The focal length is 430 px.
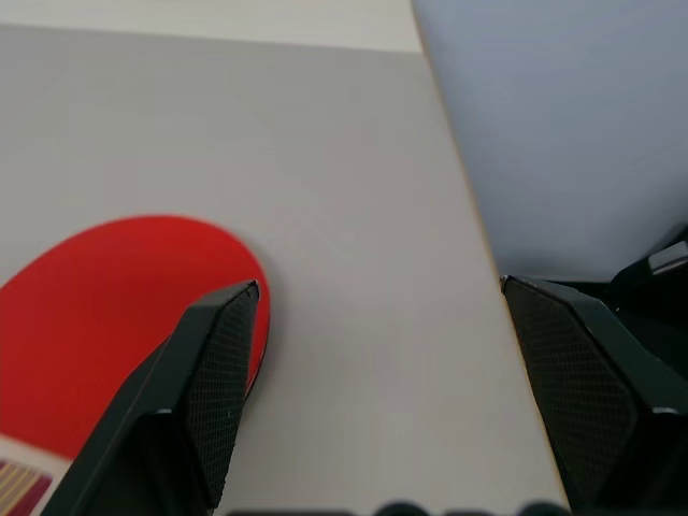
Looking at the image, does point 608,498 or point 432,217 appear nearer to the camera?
point 608,498

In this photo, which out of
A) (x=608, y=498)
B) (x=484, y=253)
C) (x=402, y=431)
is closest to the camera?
(x=608, y=498)

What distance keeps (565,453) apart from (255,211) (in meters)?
0.28

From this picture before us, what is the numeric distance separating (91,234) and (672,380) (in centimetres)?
31.4

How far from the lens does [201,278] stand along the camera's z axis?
0.27 metres

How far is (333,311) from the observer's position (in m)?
0.27

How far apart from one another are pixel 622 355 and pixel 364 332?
199mm

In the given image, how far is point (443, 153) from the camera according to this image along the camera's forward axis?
1.248 feet

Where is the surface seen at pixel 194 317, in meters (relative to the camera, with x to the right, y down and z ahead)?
(-0.026, 0.011, 0.077)

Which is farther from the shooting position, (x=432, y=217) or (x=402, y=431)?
(x=432, y=217)

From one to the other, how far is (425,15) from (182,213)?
0.37 meters

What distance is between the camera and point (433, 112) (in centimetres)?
42.5

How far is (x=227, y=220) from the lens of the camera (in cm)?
31.5

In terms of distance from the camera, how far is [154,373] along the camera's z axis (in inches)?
2.56

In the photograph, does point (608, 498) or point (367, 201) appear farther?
point (367, 201)

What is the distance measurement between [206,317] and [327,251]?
225mm

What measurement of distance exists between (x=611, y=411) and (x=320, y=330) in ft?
0.67

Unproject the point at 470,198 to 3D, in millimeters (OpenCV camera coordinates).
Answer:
(107, -49, 345)

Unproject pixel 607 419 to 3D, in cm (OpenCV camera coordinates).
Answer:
(4.2, 2.5, 6.5)

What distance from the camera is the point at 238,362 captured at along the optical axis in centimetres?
8.9

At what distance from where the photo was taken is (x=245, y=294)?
0.10 meters

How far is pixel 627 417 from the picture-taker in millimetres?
61

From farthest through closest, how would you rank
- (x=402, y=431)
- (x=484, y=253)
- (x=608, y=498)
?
(x=484, y=253) → (x=402, y=431) → (x=608, y=498)
